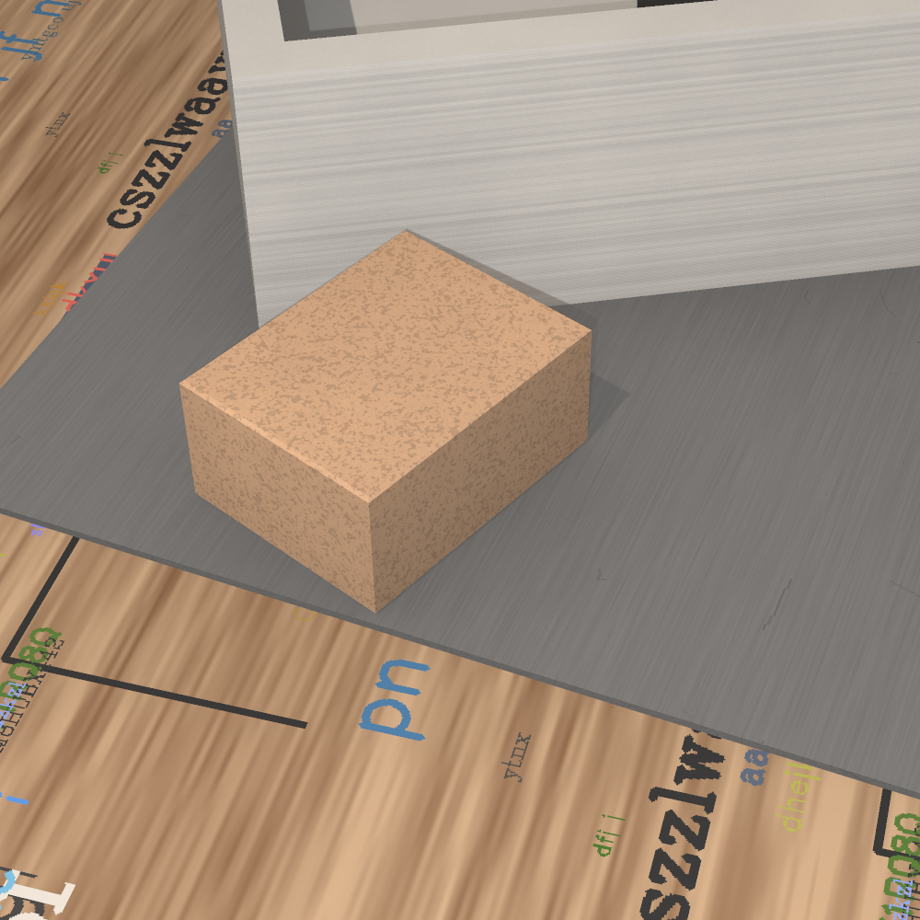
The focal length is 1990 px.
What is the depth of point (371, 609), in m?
0.424
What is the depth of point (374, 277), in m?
0.452
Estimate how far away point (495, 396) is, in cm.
42.2
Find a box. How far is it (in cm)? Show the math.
Pixel: (387, 416)
Endpoints: (244, 525), (525, 295)
Size in pixels = sqrt((525 - 244)^2 + (525 - 295)^2) = 363 px
True size: about 8.1 cm
Distance from the camera = focal length * true size / size in pixels = 1990 * 8.1 / 363 = 44.4 cm
